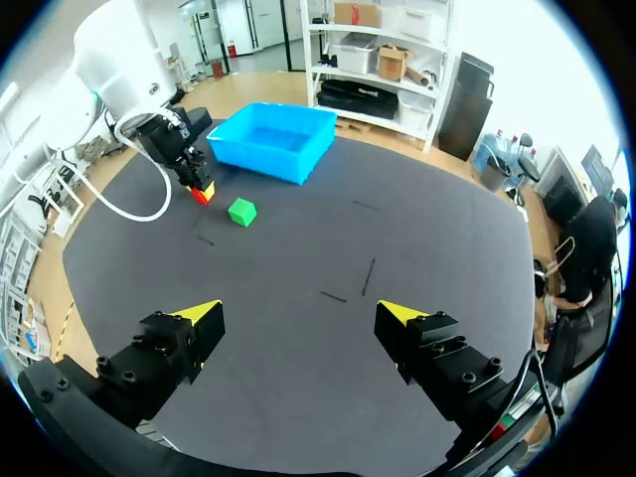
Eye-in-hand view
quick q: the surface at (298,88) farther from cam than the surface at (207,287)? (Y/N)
Y
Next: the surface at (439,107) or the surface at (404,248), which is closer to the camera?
The surface at (404,248)
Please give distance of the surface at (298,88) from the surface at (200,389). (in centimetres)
283.4 centimeters
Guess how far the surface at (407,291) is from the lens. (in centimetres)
25.9 centimeters
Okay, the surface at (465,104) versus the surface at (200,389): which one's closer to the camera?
The surface at (200,389)
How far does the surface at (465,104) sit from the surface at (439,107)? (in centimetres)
24.7 centimeters
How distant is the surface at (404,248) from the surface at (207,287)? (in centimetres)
30.1 centimeters
